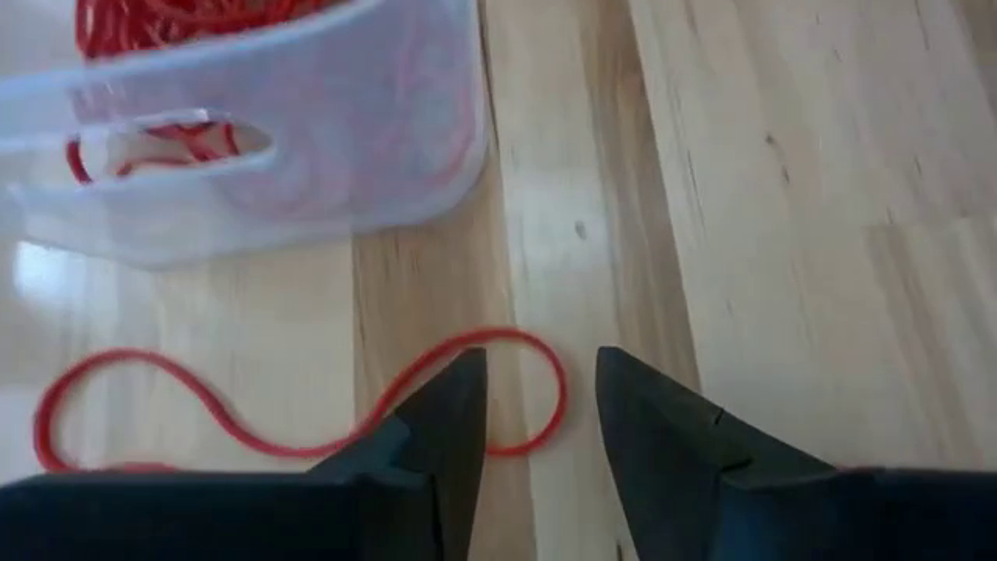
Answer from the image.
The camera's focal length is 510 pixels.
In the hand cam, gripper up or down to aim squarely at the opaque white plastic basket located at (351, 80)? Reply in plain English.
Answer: Pointing the TCP at the opaque white plastic basket located at (351, 80) means moving it in the image up.
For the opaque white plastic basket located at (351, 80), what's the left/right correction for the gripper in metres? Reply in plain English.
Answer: To be in line with the opaque white plastic basket located at (351, 80), the fingertips should slide 0.033 metres to the left.
